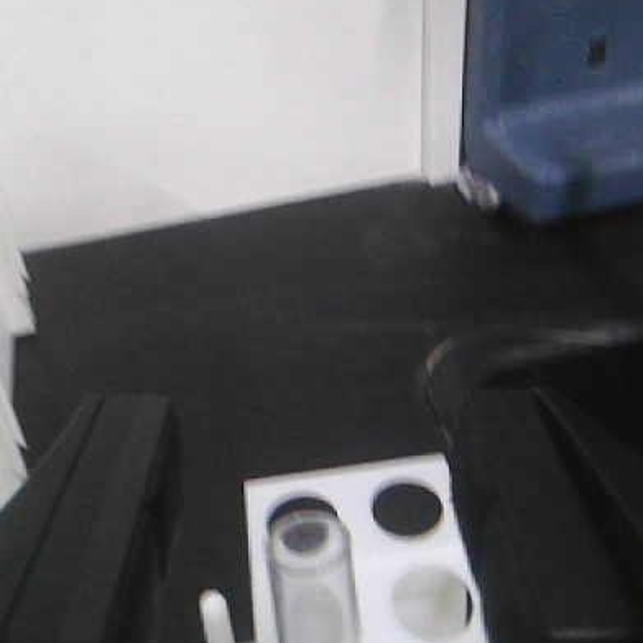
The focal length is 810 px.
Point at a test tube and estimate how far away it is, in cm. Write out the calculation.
Location: (309, 553)
Endpoints: (271, 588), (353, 578)
Size in the image = sqrt((353 - 271)**2 + (588 - 578)**2) = 83 px
Actual size ~ 2.1 cm
Depth = focal length * actual size / size in the image = 810 * 2.1 / 83 = 20.5 cm
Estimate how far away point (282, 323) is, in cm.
49.5
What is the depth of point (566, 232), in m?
0.552
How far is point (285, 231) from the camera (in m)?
0.578
